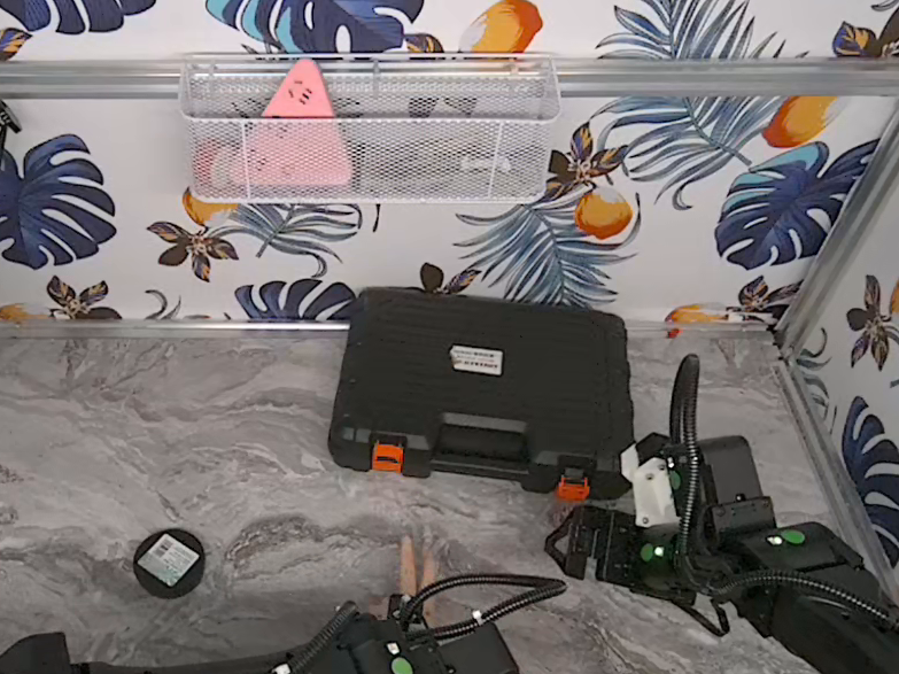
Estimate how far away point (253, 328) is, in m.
1.30
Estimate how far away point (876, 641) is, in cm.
52.6
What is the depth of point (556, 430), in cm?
103.5
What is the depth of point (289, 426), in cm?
113.3
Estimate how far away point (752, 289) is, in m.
1.24
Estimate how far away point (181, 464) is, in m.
1.09
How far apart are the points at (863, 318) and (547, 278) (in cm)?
40.6
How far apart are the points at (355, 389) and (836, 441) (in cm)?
67.1
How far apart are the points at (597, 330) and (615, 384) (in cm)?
8.8
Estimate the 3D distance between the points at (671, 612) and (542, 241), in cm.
51.2
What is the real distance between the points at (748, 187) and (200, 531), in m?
0.81
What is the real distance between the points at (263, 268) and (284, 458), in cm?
28.4
